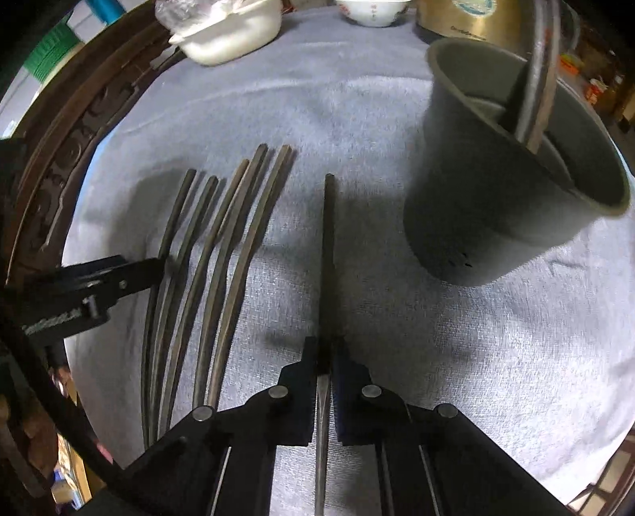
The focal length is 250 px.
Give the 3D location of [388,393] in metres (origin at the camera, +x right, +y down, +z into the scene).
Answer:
(0.024, 0.044, 0.070)

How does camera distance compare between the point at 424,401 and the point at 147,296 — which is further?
the point at 147,296

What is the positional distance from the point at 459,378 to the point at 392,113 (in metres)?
0.19

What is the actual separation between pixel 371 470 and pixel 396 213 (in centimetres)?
15.3

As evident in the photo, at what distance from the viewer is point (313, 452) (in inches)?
4.20

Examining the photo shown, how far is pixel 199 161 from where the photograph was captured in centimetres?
18.9

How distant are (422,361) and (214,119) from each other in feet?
0.89

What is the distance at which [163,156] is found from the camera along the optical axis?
0.21m

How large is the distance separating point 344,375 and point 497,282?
0.346 feet

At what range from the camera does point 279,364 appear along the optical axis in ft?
0.42

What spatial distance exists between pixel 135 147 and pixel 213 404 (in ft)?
1.04

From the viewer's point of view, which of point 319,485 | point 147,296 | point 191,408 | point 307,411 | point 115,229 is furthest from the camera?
point 115,229

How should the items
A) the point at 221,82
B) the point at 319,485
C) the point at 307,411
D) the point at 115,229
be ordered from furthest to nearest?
1. the point at 221,82
2. the point at 115,229
3. the point at 319,485
4. the point at 307,411

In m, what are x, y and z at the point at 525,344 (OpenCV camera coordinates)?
(0.124, 0.048, 0.100)

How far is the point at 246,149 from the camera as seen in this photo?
0.18 m

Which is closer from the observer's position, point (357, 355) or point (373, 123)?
point (357, 355)

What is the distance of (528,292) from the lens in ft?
0.36

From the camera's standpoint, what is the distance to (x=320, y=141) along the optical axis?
0.555 ft

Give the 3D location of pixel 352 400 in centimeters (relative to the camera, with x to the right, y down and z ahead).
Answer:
(1.1, 4.6, 7.0)

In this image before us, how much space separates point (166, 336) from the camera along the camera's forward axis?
0.471ft

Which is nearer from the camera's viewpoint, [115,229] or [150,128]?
[115,229]

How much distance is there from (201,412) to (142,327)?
0.14 metres

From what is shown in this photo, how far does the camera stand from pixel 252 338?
0.13 m
